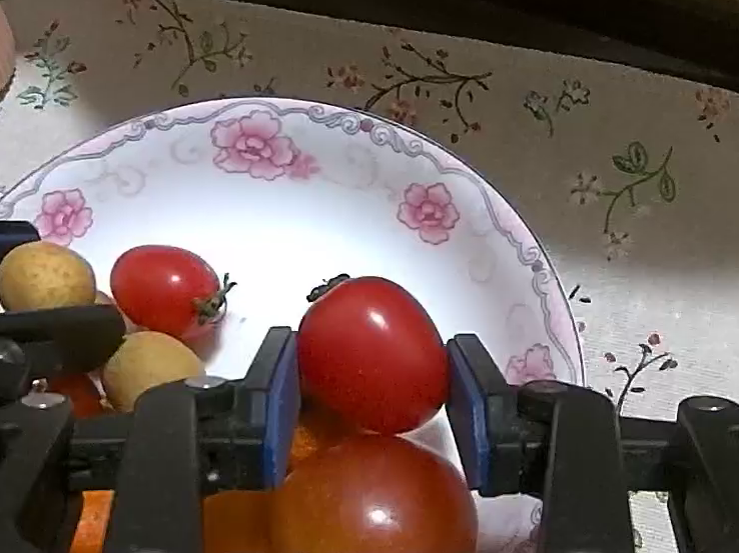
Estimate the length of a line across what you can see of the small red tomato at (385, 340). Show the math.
Actual span ≈ 2.6 cm
Edge pixels: (337, 413), (414, 298)
Span in pixels = √((414 - 337)² + (413 - 298)²) = 138 px
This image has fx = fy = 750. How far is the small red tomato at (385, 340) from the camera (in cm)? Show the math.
Depth = focal length · actual span / span in pixels = 750 · 2.6 / 138 = 14.1 cm
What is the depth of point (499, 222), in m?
0.190
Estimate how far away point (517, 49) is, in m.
0.222
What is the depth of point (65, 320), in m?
0.155
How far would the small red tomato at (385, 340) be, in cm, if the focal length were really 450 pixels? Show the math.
Depth = focal length · actual span / span in pixels = 450 · 2.6 / 138 = 8.5 cm
